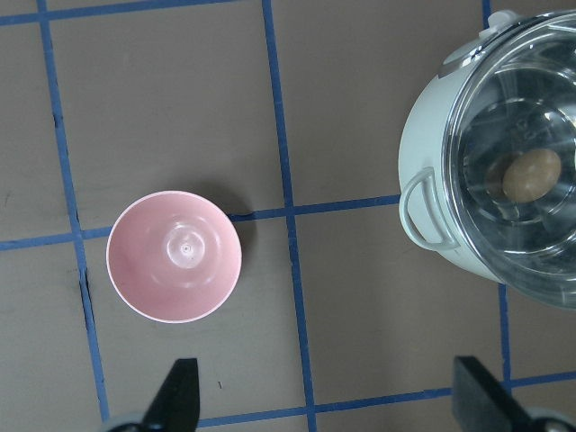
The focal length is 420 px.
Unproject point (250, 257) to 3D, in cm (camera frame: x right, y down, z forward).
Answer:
(-4.7, 4.8, 47.3)

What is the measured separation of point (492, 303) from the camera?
0.49 meters

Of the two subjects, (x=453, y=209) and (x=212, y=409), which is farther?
(x=212, y=409)

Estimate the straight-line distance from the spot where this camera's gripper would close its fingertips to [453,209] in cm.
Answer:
22.8

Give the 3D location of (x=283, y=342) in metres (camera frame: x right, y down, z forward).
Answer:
(-0.010, 0.147, 0.482)

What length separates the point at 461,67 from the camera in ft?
1.17

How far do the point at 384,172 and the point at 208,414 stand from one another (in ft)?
1.14

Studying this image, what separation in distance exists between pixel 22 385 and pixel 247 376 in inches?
10.19

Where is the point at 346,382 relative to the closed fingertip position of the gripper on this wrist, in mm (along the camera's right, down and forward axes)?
(52, 139, 328)

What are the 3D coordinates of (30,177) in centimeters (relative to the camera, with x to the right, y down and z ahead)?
(-28.7, -4.1, 45.6)

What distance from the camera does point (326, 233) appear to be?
473 mm

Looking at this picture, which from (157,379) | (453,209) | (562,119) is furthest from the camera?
(157,379)

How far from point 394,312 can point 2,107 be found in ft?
1.61

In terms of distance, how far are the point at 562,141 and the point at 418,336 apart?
26.2cm

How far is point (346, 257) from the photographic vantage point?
0.48m

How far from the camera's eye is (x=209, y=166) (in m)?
0.46

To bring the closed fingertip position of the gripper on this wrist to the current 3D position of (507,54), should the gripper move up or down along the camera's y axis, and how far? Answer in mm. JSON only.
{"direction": "up", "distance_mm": 192}

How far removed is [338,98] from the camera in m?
0.46

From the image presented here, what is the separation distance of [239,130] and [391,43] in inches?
7.60

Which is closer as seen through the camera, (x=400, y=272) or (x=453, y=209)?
(x=453, y=209)

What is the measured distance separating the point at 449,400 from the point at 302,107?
0.39m

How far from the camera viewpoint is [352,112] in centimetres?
46.2

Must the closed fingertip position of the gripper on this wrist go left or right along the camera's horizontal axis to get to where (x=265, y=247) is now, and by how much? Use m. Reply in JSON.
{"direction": "left", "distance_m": 0.042}

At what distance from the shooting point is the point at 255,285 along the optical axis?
1.560ft

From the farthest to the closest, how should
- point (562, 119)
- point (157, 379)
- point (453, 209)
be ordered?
point (157, 379)
point (562, 119)
point (453, 209)

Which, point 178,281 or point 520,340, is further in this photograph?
point 520,340

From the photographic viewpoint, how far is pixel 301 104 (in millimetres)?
460
